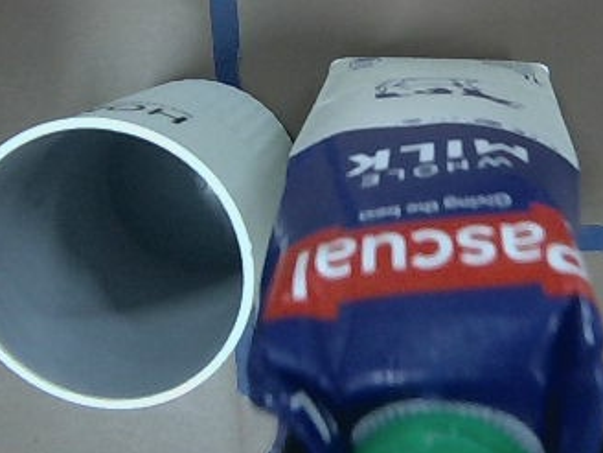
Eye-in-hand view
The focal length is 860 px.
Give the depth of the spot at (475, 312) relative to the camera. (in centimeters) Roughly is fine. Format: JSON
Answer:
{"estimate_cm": 13}
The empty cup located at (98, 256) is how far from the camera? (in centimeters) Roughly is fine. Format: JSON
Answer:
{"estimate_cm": 31}
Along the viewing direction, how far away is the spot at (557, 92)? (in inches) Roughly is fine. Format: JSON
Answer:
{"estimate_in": 12}
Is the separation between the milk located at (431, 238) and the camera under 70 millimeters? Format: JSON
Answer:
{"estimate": false}
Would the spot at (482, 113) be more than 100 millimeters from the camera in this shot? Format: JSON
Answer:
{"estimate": true}
